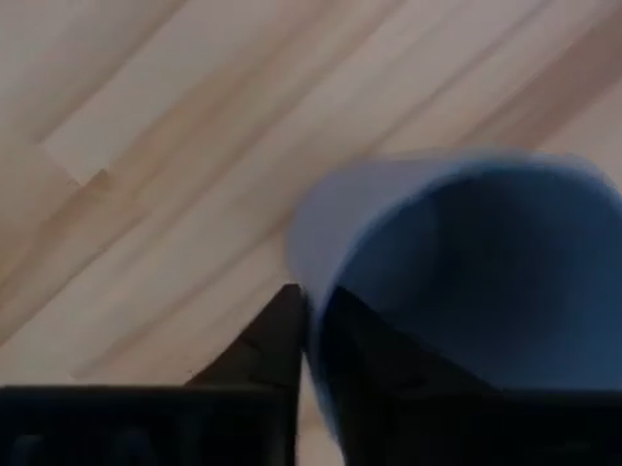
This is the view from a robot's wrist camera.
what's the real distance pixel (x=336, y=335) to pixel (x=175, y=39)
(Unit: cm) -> 13.8cm
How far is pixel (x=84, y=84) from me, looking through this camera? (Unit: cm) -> 16.2cm
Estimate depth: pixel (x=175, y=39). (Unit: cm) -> 16.4cm
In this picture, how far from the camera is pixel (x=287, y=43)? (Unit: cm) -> 17.2cm
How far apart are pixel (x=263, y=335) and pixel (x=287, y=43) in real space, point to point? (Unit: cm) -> 13.7cm
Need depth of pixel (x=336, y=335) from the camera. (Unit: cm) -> 8.9cm
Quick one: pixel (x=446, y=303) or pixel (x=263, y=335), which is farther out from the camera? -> pixel (x=446, y=303)
